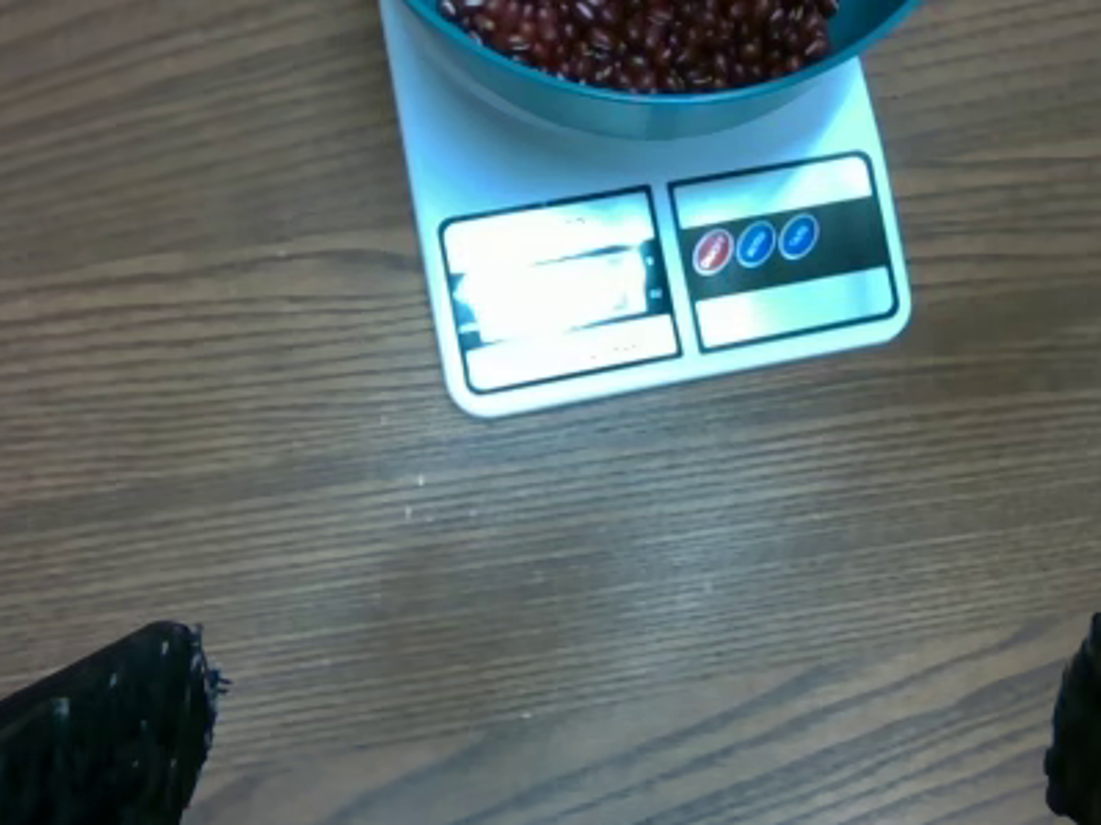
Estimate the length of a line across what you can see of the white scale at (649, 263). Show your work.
Physical span ≈ 15.2 cm
Edges: (415, 204), (874, 121)
Span in pixels = sqrt((874 - 415)^2 + (204 - 121)^2) = 466 px
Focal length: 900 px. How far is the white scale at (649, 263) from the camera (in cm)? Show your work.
Depth = focal length * physical span / span in pixels = 900 * 15.2 / 466 = 29.4 cm
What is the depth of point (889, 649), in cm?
29.2
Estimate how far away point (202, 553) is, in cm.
27.7
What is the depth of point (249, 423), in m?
0.285
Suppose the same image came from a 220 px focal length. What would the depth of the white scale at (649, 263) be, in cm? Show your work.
Depth = focal length * physical span / span in pixels = 220 * 15.2 / 466 = 7.2 cm
